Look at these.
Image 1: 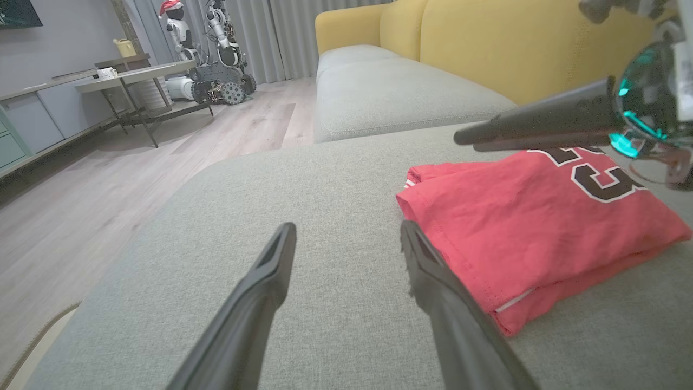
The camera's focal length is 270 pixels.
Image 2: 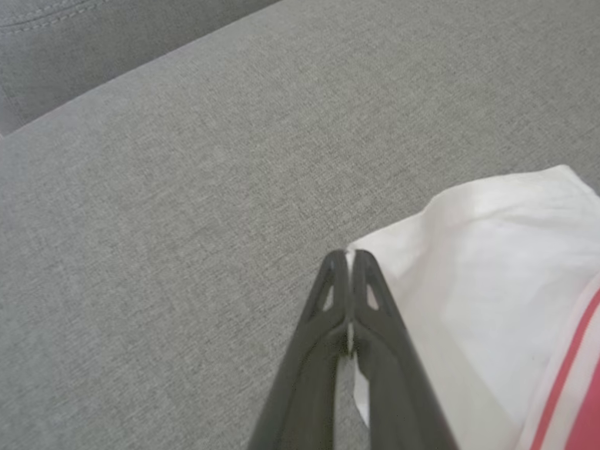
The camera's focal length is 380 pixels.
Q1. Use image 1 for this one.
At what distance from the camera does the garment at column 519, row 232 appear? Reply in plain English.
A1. The garment at column 519, row 232 sits about 217mm away.

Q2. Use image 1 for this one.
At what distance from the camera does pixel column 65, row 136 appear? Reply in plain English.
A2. It's about 1658mm away.

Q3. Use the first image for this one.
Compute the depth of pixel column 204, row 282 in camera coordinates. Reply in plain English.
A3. I'd estimate 253mm.

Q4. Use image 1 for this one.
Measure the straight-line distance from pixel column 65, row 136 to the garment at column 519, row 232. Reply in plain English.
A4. About 2511mm, straight-line.

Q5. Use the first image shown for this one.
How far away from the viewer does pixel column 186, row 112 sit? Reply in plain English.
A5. About 2188mm from the camera.

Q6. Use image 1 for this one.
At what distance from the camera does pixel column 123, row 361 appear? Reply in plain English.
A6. The camera is 205mm from pixel column 123, row 361.

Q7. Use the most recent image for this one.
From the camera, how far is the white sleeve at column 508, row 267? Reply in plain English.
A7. That's 144mm.

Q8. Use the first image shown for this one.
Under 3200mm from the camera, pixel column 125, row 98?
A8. Yes

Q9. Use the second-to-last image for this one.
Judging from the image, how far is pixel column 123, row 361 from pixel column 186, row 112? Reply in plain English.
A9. It's about 2470mm.

